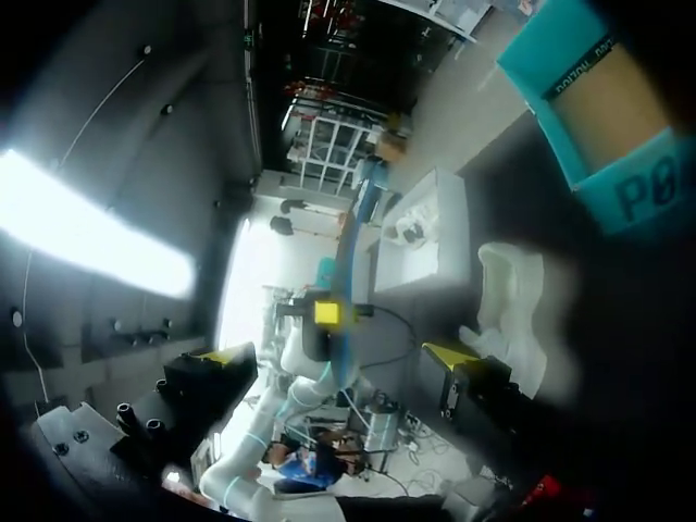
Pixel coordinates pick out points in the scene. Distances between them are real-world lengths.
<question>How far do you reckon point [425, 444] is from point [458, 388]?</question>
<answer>around 6.5 feet</answer>
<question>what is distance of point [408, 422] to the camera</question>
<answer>around 5.4 feet</answer>
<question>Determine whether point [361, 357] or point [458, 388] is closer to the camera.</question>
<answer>point [458, 388]</answer>
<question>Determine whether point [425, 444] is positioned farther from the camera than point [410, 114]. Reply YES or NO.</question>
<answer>NO</answer>
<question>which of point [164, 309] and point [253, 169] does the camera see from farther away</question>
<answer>point [253, 169]</answer>
